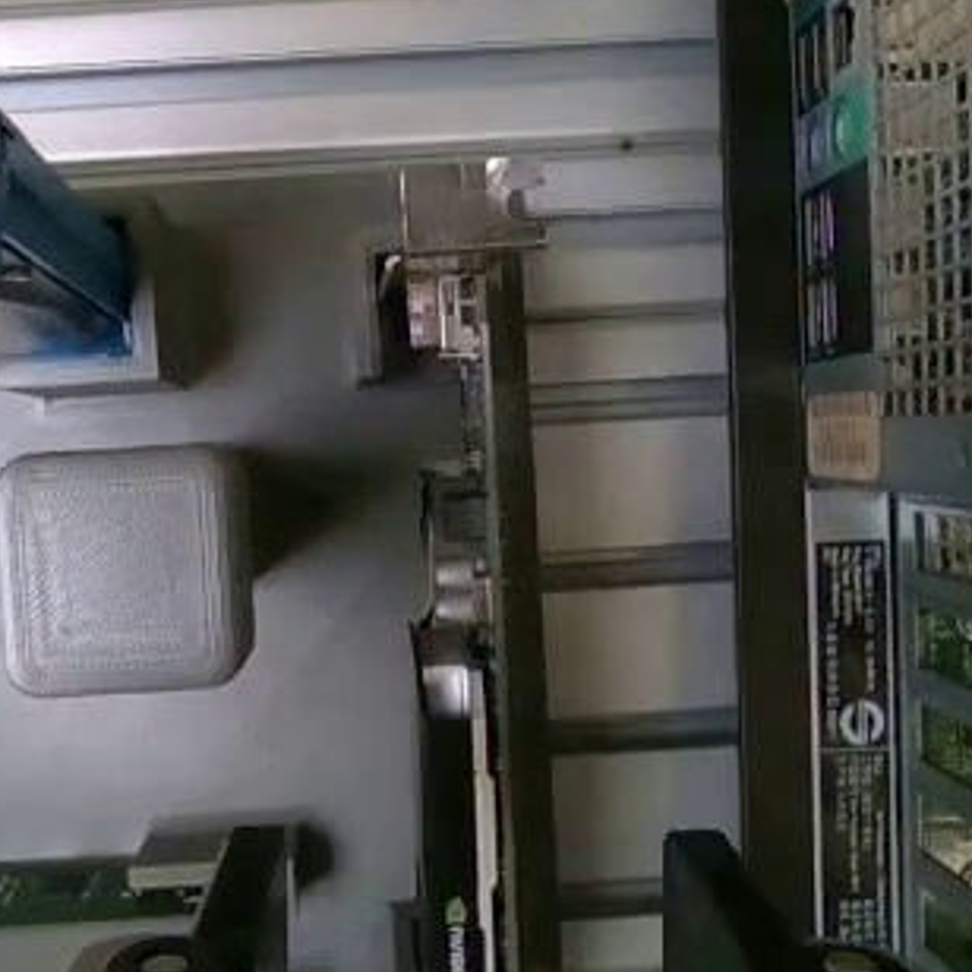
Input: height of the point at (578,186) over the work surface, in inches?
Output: 0.0
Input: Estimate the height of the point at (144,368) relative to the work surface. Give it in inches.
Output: 1.8
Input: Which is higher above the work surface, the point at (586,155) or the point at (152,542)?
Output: point at (152,542)
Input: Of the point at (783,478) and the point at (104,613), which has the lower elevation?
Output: point at (783,478)
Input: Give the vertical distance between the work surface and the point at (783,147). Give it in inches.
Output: 0.7
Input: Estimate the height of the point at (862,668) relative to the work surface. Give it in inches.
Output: 0.7
